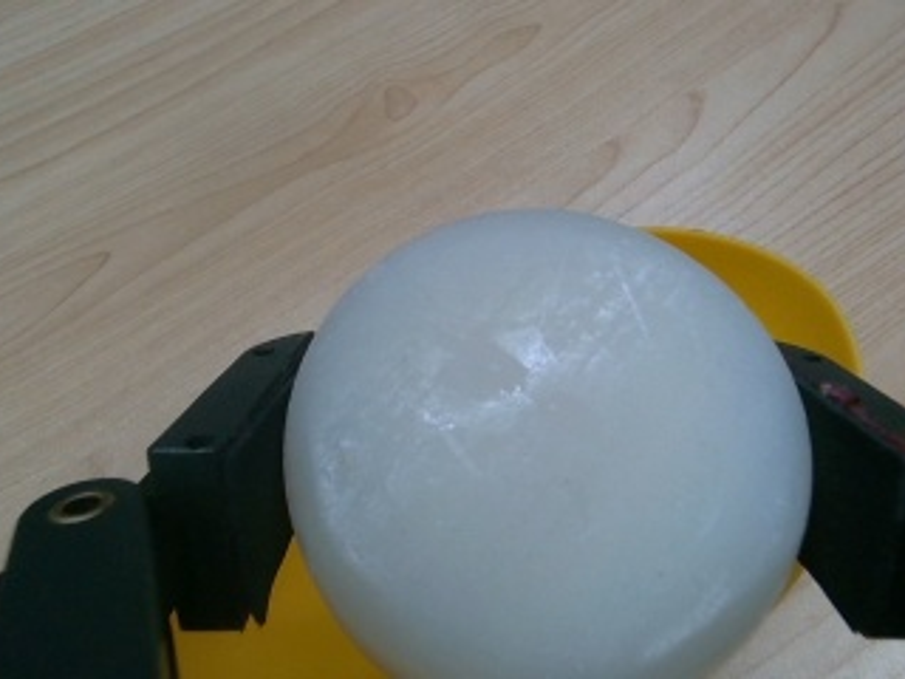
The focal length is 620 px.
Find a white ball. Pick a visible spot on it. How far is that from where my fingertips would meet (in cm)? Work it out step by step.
Where the fingertips would meet: pixel (519, 380), depth ≈ 11.4 cm
White ball: pixel (547, 459), depth ≈ 6.7 cm
Ahead = object depth − fingertip depth = 6.7 − 11.4 = -4.7 cm
Right of the fingertips ≈ -0.1 cm
Down from the fingertips ≈ 0.6 cm
Total distance = √(ahead² + right² + down²) = √((-4.7)² + (-0.1)² + 0.6²) = 4.7 cm
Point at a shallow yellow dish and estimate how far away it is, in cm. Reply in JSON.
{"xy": [298, 646], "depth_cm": 13.8}
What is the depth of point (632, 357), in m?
0.072
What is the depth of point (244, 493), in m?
0.070
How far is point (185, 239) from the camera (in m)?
0.190
